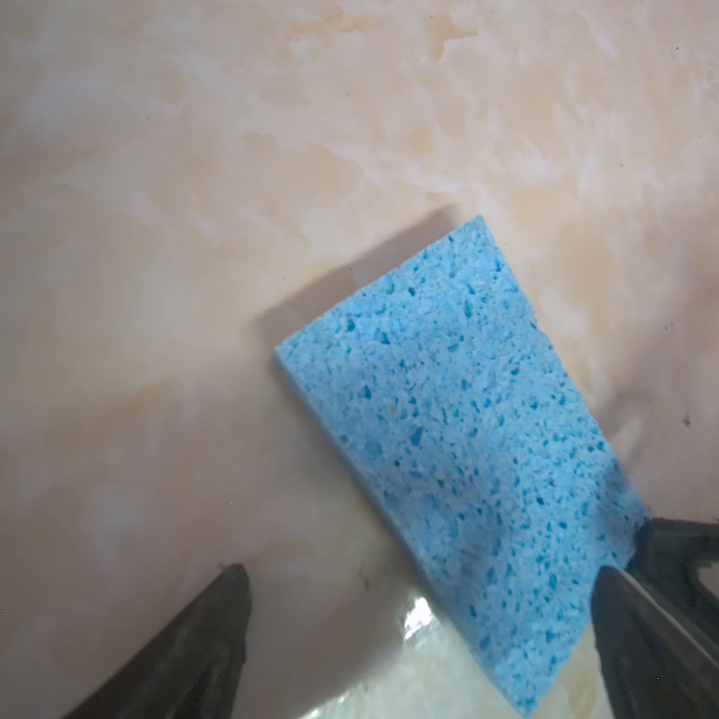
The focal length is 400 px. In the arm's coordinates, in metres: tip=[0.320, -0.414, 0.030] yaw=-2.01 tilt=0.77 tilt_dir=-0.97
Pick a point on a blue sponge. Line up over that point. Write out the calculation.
Blue sponge: at (434, 385)
Going straight down, the gripper lands at: (379, 564)
Offset right in the image ≈ 0.009 m
Offset up in the image ≈ 0.046 m
Image right, in the arm's axes = (cos(yaw), sin(yaw)) = (cos(-2.01), sin(-2.01)) = (-0.425, -0.905)
Image up, in the arm's axes = (-sin(yaw), cos(yaw)) = (0.905, -0.425)
Move = offset right × image right + offset up × image up = 0.009 × (-0.425, -0.905) + 0.046 × (0.905, -0.425) = (0.038, -0.028) m
Target = tip + move = (0.320, -0.414) + (0.038, -0.028) = (0.358, -0.442) m
Distance to move = √(0.038² + (-0.028)²) = 0.047 m
Lined up before the move (within 0.02 m)? 0.047 ≥ 0.02, so no
